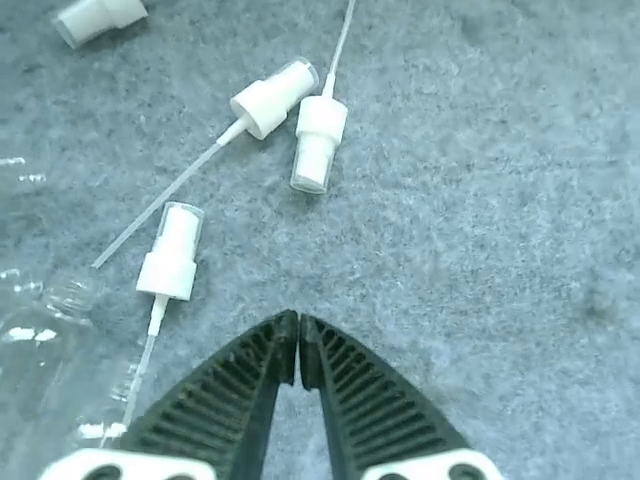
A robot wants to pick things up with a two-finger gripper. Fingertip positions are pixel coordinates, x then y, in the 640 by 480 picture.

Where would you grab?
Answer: [[132, 244], [226, 261]]

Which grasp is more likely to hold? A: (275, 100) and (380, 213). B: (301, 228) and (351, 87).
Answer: B

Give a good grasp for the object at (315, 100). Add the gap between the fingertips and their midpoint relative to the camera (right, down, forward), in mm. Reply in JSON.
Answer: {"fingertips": [[284, 221], [344, 85]], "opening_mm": 75, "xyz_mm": [-8, -43, 218]}

